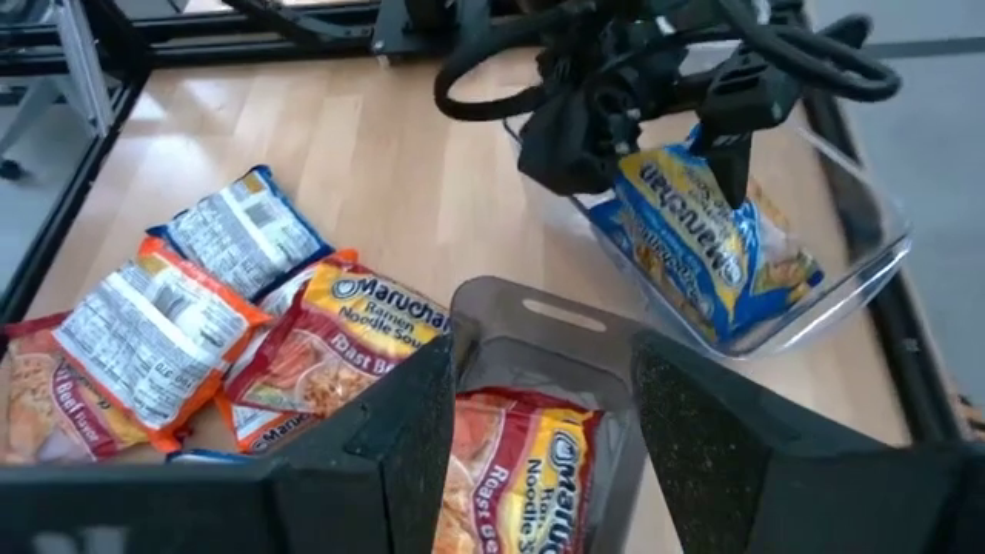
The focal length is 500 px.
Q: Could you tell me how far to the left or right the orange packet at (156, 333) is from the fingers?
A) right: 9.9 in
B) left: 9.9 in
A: B
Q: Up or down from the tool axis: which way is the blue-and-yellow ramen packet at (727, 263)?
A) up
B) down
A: B
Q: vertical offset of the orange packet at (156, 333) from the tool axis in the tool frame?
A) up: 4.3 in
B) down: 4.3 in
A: B
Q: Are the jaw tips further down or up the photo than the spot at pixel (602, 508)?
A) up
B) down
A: A
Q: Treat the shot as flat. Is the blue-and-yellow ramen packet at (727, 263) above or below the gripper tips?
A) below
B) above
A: B
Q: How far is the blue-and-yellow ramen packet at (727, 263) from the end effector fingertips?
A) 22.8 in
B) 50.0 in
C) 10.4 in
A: C
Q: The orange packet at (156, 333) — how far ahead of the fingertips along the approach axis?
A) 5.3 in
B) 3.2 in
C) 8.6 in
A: C
